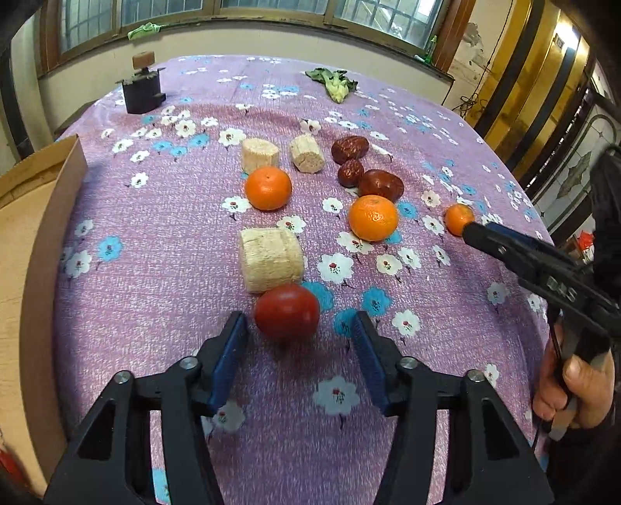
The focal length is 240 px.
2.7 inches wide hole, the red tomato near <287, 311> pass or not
yep
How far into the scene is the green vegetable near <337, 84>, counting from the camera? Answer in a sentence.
The depth at the green vegetable near <337, 84> is 13.3 inches.
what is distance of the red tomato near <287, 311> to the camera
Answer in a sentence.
The red tomato near <287, 311> appears at a camera distance of 4.3 inches.
